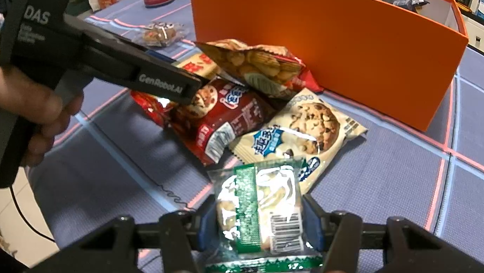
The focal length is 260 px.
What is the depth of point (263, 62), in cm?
18.2
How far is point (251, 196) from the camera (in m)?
0.133
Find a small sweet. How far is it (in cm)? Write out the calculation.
Position in the image: (310, 129)
Opposite edges: (275, 116), (326, 167)
Size in the image = √((326 − 275)² + (167 − 116)²) = 72 px
Actual size ≈ 5.5 cm
Depth = focal length × actual size / size in the image = 260 × 5.5 / 72 = 19.9 cm
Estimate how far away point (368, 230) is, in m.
0.088
